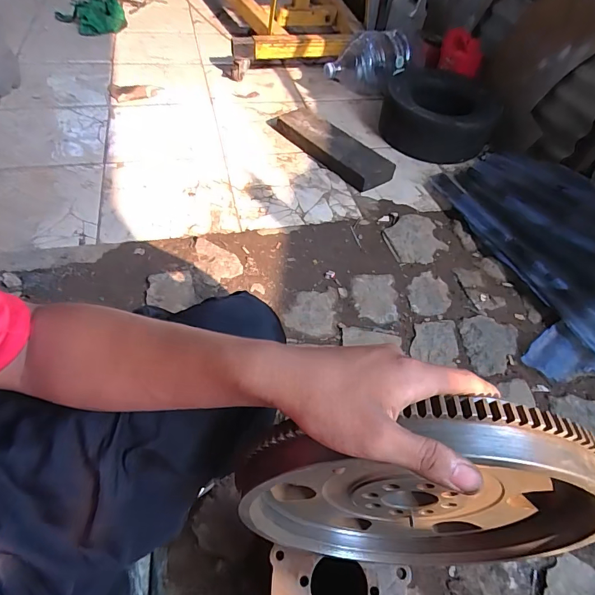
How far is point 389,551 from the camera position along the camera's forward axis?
45.5 centimetres

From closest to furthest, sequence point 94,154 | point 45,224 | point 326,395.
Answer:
1. point 326,395
2. point 45,224
3. point 94,154

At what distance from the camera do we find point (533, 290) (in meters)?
1.075

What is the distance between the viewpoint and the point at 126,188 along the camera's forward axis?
1219 mm

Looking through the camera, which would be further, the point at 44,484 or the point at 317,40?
the point at 317,40

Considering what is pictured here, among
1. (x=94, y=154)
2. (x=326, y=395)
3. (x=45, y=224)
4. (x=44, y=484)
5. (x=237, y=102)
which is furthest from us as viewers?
(x=237, y=102)

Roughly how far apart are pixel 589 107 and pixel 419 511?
4.597 feet

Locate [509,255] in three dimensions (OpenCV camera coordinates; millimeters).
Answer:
(635, -125, 1155)

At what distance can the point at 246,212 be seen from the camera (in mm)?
1242

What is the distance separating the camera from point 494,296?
3.550ft

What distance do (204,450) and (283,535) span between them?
12.6 cm

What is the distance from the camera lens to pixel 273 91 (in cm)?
174.7

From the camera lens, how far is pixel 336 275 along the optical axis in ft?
3.634

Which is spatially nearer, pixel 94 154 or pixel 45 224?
pixel 45 224

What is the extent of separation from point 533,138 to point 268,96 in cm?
108.8

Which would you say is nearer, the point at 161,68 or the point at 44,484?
the point at 44,484

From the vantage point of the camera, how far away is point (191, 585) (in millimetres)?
652

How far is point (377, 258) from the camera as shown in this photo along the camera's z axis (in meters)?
1.163

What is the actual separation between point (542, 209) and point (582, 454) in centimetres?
119.5

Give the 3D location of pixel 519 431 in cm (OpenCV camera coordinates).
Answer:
(14.2, 8.6, 24.6)

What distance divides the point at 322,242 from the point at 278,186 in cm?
29.2

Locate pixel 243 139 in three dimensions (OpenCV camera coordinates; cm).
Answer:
(-20.9, -61.5, 150.4)

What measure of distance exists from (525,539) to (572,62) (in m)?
1.490
